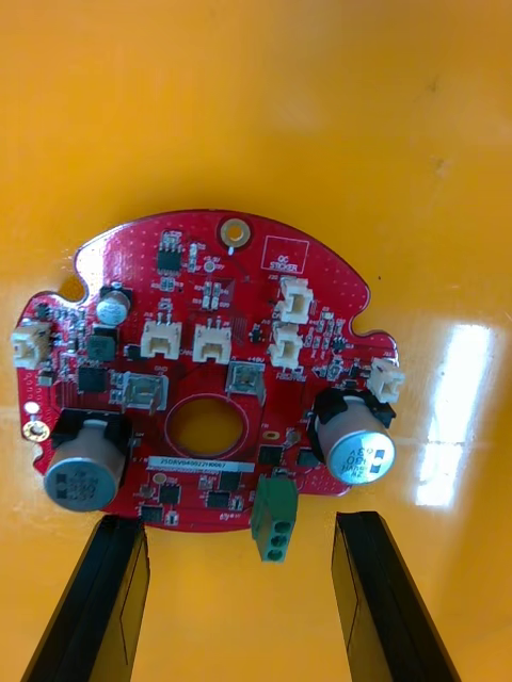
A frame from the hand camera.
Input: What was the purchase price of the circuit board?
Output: The photo cannot show that.
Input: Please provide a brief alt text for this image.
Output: Red circuit board on an orange surface
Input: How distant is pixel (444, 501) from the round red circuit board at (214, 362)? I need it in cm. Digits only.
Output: 9.0
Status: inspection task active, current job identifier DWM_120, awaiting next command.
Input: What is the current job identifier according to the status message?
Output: The current job identifier is DWM_120.
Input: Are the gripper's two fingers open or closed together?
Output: The two fingers are open, with a wide gap between them.
